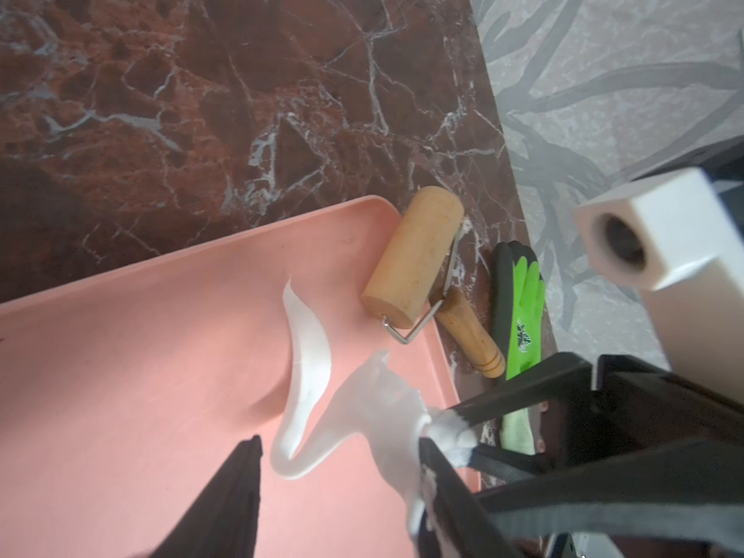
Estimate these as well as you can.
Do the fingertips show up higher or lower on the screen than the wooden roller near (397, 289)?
lower
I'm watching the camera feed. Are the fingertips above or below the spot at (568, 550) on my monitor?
above
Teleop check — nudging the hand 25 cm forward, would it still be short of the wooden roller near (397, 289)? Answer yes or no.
no
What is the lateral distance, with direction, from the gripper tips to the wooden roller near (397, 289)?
right 40 mm
